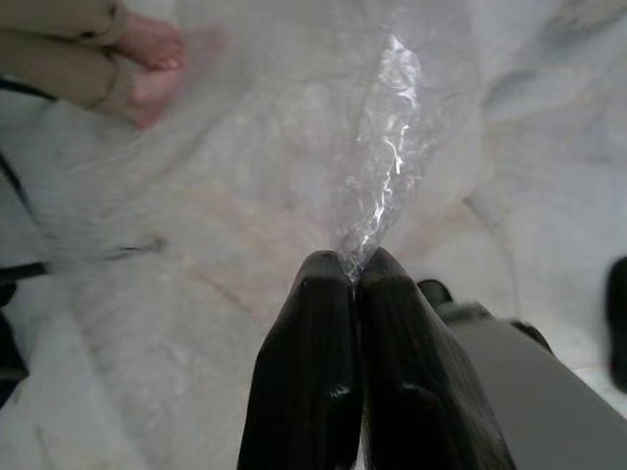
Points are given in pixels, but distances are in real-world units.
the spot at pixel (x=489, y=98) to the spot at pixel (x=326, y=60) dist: 286 millimetres
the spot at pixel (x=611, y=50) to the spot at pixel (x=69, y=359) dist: 1172 millimetres
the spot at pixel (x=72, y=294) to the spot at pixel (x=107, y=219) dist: 188 millimetres
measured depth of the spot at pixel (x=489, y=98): 642 millimetres
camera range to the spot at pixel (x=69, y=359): 883 millimetres
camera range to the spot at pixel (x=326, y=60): 716 millimetres
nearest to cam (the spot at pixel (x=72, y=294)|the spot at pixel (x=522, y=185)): the spot at pixel (x=522, y=185)
